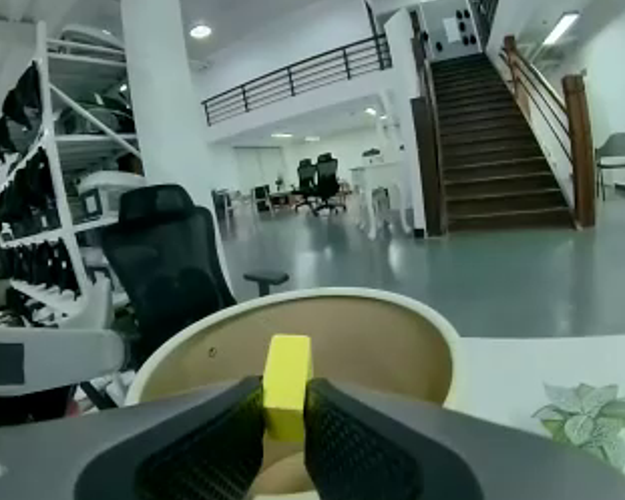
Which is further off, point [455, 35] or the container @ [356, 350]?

Point [455, 35] is the more distant one.

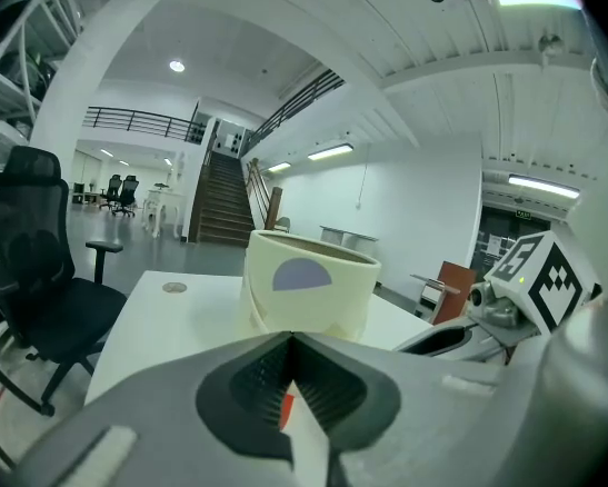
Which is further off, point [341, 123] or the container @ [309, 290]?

Point [341, 123] is the more distant one.

